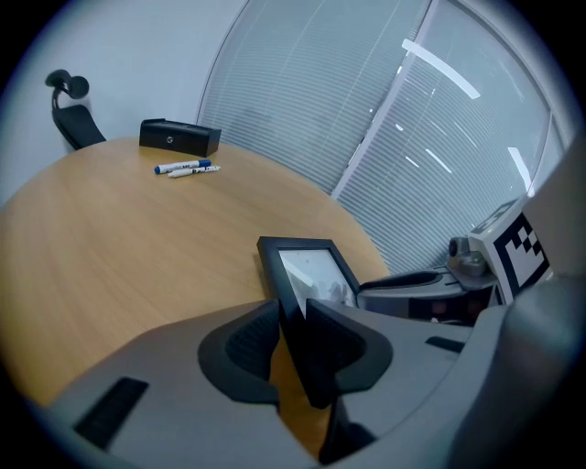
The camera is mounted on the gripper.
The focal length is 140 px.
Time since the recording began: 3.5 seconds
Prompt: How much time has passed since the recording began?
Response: 3.5 seconds

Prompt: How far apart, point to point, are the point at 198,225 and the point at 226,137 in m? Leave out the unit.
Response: 0.869

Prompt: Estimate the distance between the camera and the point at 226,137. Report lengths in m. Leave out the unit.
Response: 0.725

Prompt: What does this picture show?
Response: It shows grippers at a black-framed object on a wooden table, with markers and a black case further back.

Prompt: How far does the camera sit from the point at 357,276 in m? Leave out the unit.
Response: 0.229

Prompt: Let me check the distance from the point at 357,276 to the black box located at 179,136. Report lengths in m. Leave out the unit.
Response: 0.578

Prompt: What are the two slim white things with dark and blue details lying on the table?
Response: They are marker pens.

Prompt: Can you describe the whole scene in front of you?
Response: A wooden table with a rounded edge stands in a room with glass panels and blinds behind it. On the table are a black case, two markers and a black-framed object close to the gripper's jaws. A dark chair is by the wall on the left, and another gripper with a black-and-white marker pattern reaches in from the right.

